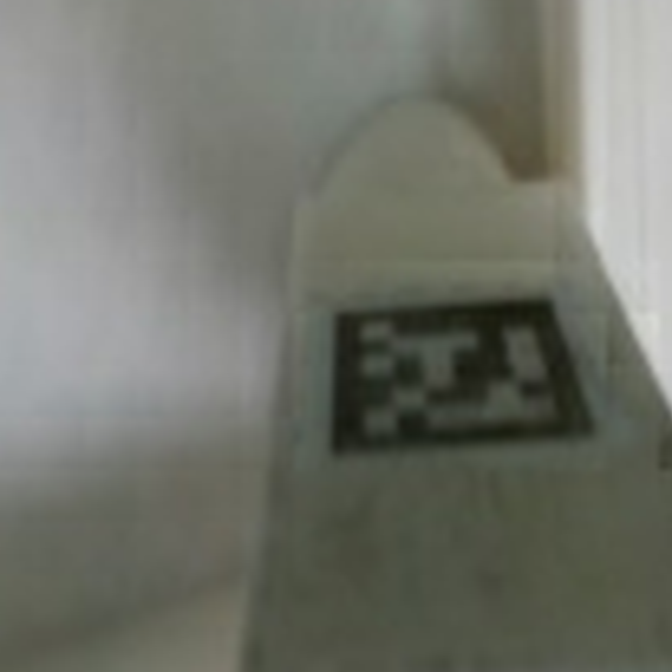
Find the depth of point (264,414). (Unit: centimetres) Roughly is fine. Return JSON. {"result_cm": 15}
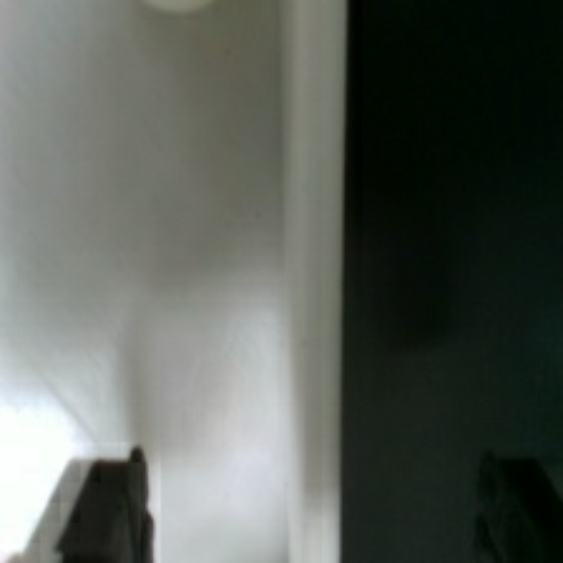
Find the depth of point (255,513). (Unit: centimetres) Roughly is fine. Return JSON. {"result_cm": 11}
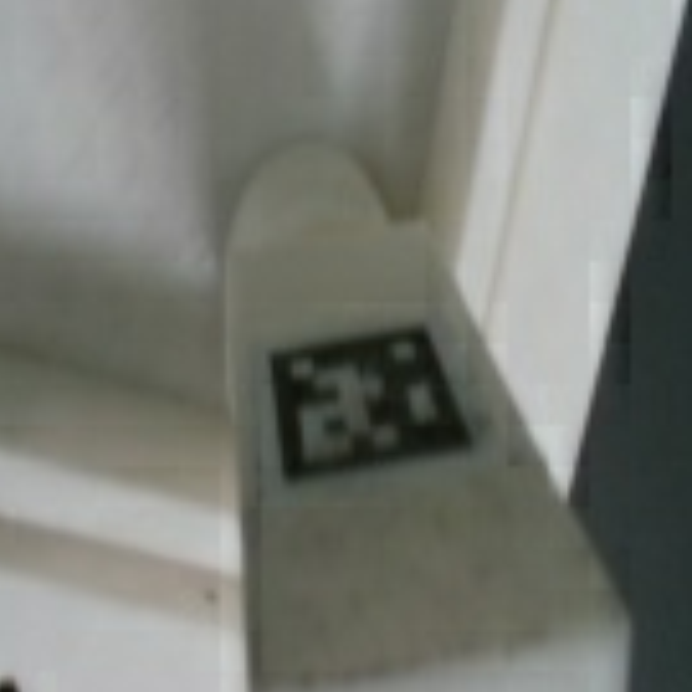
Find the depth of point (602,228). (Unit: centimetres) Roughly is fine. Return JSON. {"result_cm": 14}
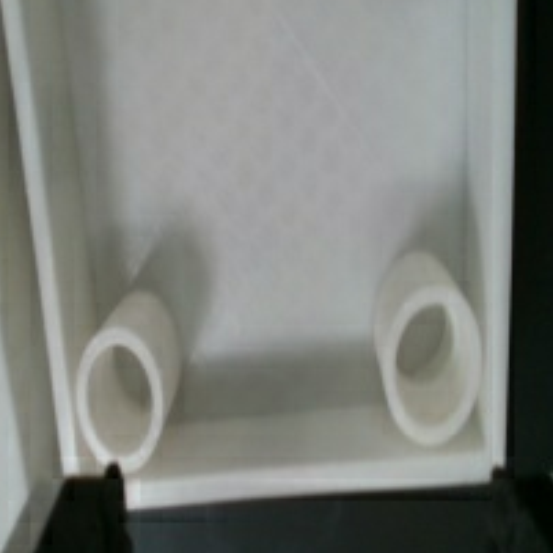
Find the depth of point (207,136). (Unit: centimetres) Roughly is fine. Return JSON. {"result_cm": 17}
